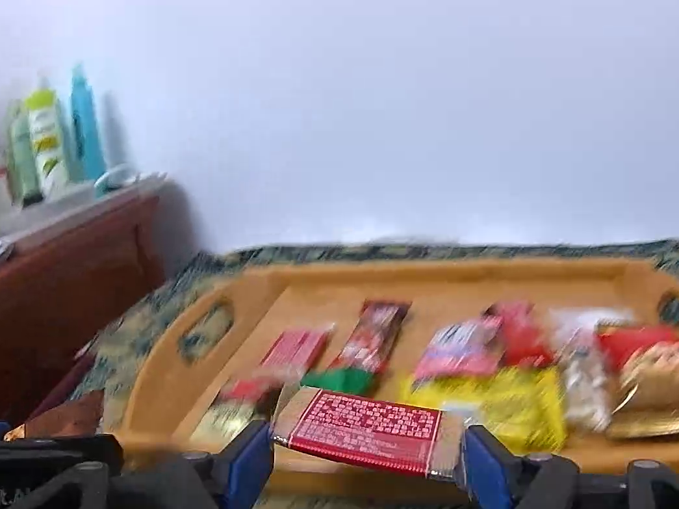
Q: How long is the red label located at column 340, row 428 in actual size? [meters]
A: Approximately 0.043 m.
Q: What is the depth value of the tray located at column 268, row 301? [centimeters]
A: It's about 41.7 cm away.
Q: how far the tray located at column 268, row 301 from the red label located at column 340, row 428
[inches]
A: It's about 11.2 in.
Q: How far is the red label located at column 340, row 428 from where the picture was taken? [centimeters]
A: Close to 14.8 cm.
